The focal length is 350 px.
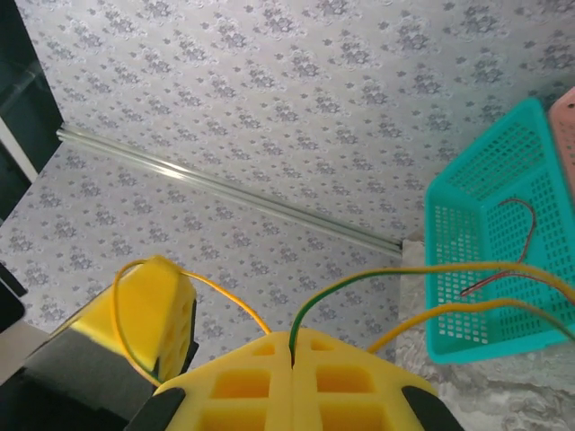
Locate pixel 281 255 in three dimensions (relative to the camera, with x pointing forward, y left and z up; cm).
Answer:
(91.7, 1.8, -10.3)

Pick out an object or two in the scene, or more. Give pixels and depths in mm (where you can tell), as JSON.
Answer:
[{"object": "teal basket", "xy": [467, 323], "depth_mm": 561}, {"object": "reddish cable", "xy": [476, 287]}, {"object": "green cable", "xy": [324, 293]}]

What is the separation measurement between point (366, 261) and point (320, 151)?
376 millimetres

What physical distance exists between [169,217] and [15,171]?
2.333 m

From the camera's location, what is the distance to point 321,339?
0.084 metres

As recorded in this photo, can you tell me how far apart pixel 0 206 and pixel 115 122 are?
7.920ft

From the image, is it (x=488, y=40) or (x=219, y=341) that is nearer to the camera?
(x=488, y=40)

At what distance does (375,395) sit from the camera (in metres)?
0.062

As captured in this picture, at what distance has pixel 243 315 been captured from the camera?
0.820 metres

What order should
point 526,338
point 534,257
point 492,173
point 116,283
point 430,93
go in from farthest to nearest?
point 492,173, point 430,93, point 534,257, point 526,338, point 116,283

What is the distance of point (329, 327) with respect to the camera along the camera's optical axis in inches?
34.06

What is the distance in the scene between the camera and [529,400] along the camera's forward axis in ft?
1.536

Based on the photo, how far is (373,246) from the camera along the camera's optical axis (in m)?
0.998

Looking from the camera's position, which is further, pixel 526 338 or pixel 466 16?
pixel 466 16

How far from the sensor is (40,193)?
816 mm

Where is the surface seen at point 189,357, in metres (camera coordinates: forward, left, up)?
(0.188, 0.054, -0.077)

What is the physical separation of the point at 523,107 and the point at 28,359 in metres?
0.625

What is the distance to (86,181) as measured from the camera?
2.821 ft
